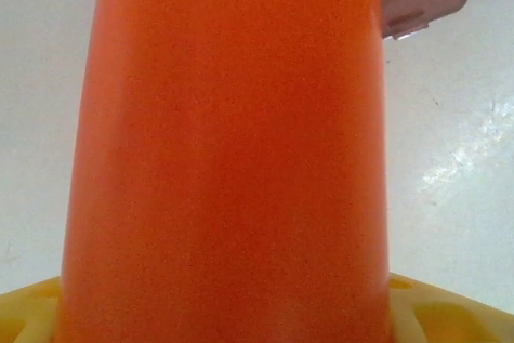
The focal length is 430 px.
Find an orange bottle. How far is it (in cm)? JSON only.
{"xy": [225, 259], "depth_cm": 5.4}
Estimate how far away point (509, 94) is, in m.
0.120
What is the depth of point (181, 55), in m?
0.060
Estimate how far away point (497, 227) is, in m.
0.137
